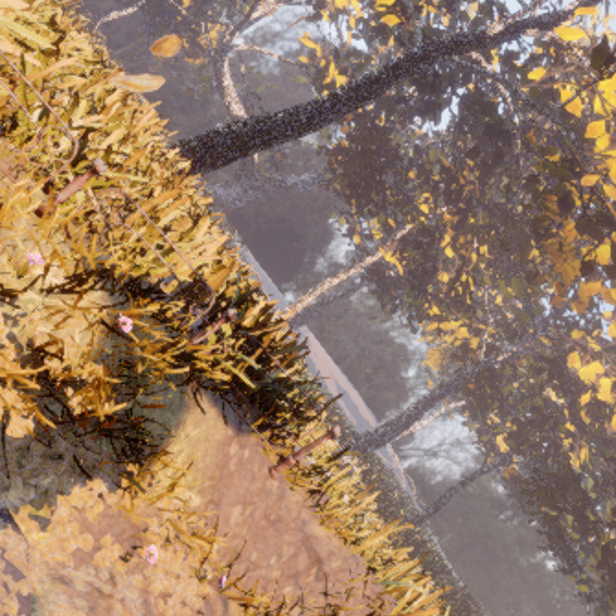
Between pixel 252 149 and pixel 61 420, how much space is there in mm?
14495

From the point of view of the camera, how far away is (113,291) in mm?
5661

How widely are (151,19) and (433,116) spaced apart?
4408 cm

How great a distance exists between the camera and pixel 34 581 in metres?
4.43

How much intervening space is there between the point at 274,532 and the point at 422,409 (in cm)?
3460

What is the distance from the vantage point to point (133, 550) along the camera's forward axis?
223 inches

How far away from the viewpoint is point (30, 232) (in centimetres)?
569

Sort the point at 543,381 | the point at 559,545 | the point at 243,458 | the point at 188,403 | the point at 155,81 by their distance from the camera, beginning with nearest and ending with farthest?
the point at 155,81
the point at 188,403
the point at 243,458
the point at 559,545
the point at 543,381

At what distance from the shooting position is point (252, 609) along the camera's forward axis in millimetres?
6758

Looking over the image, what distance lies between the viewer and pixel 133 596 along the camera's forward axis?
5174mm

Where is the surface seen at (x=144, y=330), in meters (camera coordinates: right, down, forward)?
(-1.64, 0.26, 6.33)

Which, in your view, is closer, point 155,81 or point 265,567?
point 155,81

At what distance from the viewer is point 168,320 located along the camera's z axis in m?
6.90

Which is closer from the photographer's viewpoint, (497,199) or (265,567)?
(265,567)

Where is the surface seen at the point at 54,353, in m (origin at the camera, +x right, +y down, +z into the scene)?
(-2.03, 0.40, 5.09)

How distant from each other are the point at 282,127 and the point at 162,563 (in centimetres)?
1513

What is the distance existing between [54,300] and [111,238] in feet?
6.36

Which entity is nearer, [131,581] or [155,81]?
[131,581]

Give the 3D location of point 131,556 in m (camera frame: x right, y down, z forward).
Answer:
(-1.59, 2.32, 5.55)

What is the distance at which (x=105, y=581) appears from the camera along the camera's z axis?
16.8ft

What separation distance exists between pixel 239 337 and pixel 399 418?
1352 inches

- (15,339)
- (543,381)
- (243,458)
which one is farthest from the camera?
(543,381)

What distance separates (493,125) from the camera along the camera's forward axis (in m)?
26.9
